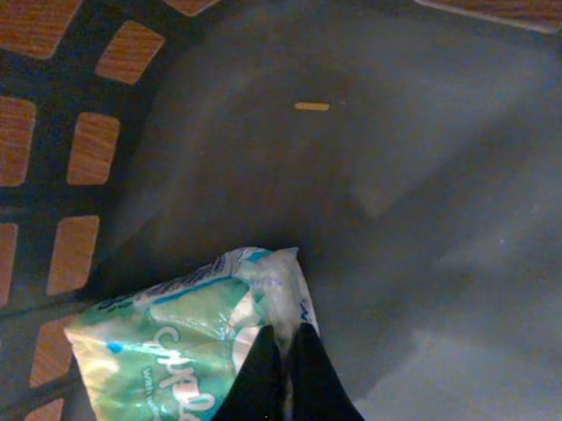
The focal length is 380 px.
Work out how far the point at (491,350) is from the camera's viewpoint.
9.8 cm.
Work out how far the point at (314,289) is from the camera's viewpoint.
11.9 cm.
Work out how far the point at (319,349) is from the camera's viewpoint.
8.0 cm.
